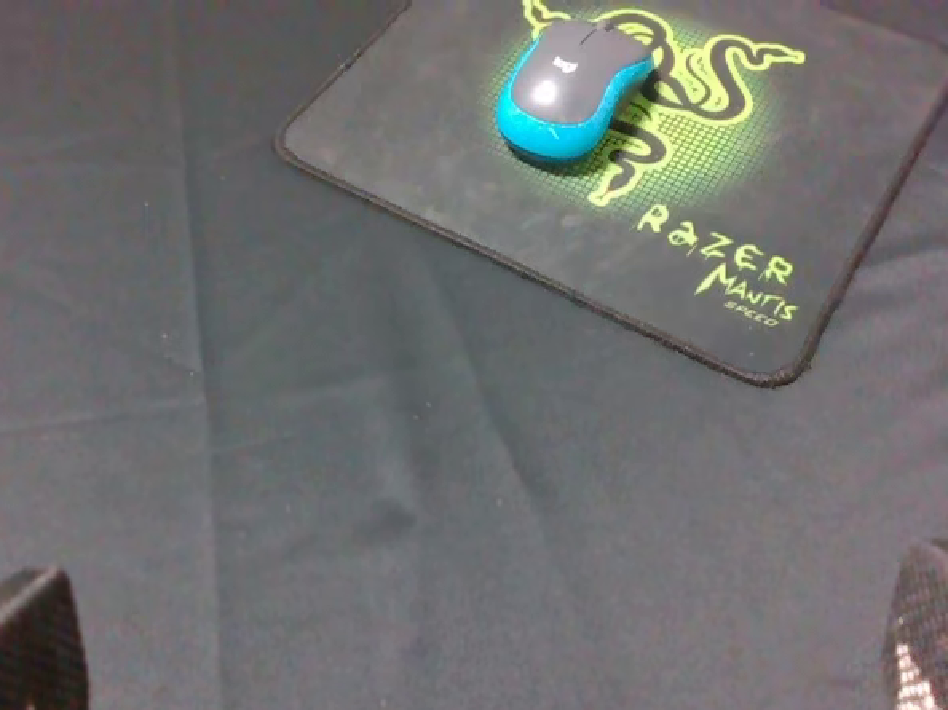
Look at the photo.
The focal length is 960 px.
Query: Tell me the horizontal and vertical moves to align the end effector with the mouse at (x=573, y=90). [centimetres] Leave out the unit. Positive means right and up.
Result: 5.8, 2.7
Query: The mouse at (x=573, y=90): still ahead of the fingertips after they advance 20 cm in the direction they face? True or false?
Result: True
